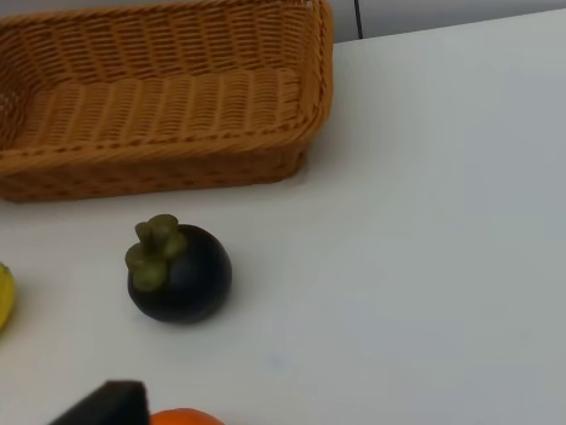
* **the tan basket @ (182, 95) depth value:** 64.3 cm
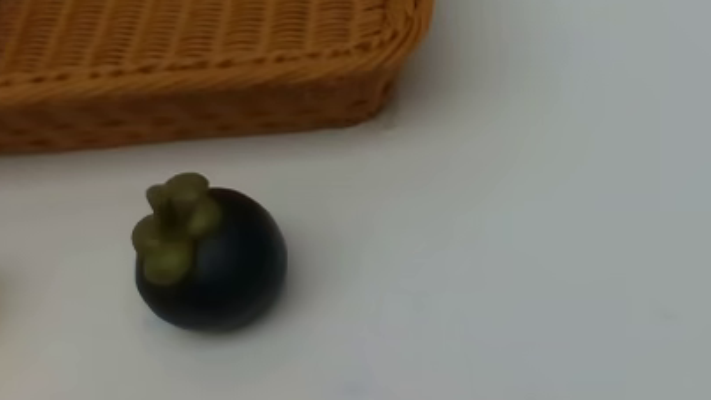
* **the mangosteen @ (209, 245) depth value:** 44.3 cm
